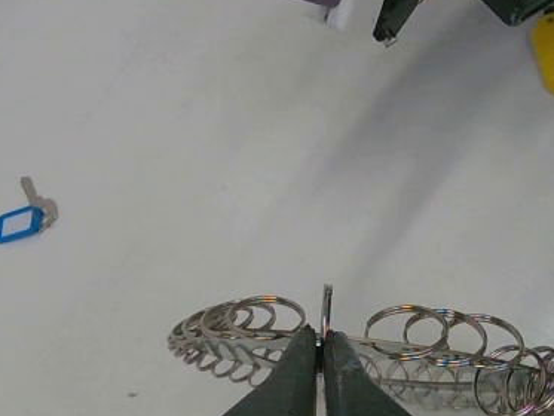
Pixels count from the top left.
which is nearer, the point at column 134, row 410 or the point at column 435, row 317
The point at column 435, row 317.

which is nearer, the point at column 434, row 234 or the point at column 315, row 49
The point at column 434, row 234.

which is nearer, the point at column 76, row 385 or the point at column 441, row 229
The point at column 441, row 229.

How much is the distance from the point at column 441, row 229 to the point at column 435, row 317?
4.7 cm.

